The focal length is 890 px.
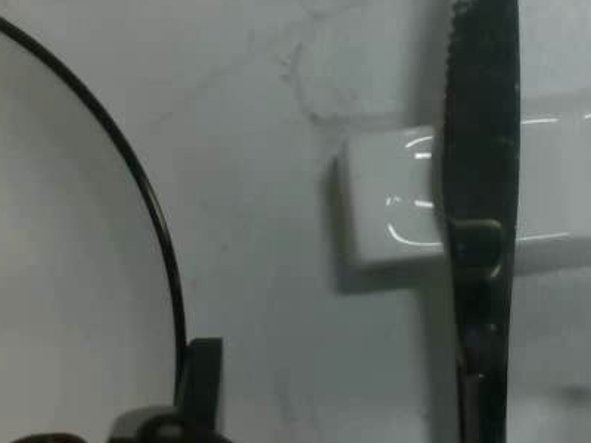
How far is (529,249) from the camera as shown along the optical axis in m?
0.204

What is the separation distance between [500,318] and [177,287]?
2.92 inches

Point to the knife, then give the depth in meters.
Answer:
[481, 147], 0.202 meters

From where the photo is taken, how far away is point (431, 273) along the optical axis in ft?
0.703

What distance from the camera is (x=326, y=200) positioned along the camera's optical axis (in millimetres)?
218

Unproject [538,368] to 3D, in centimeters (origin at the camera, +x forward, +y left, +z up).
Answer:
(21.1, -5.6, -3.4)

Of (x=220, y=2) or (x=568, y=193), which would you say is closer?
(x=568, y=193)

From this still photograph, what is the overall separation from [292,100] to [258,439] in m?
0.083

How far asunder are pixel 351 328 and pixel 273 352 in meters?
0.019

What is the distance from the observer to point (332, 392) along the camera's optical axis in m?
0.212

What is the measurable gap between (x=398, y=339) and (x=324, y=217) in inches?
1.34

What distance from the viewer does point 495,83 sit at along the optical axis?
0.205 meters

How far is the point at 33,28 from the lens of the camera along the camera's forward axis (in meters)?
0.226

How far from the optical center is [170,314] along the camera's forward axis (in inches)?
8.35

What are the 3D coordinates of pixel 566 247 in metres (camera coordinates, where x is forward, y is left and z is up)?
(0.205, -0.061, -0.006)

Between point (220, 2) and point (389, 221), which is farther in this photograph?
point (220, 2)

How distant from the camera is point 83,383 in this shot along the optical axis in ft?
0.694
